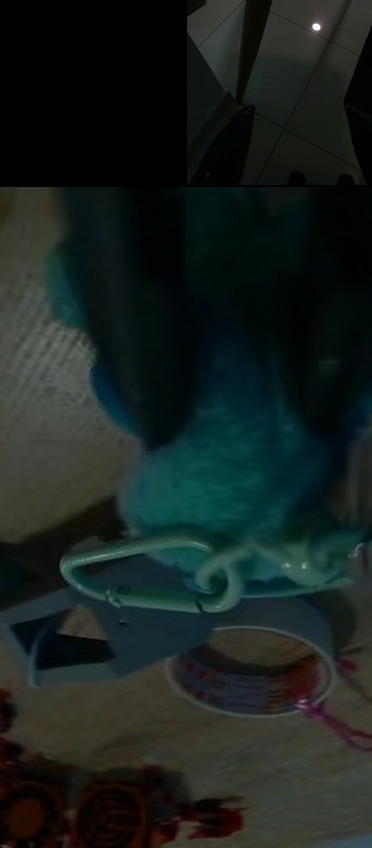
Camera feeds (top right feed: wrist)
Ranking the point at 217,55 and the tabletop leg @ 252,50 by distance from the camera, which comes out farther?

I think the point at 217,55.

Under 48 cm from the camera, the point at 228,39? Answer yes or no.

no

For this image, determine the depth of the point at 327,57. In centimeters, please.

That's 86.4 cm.

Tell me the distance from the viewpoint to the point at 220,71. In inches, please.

Roughly 30.9 in.

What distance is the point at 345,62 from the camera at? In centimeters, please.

I'd estimate 85.4 cm.

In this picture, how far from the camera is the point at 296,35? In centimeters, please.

I'd say 90.1 cm.

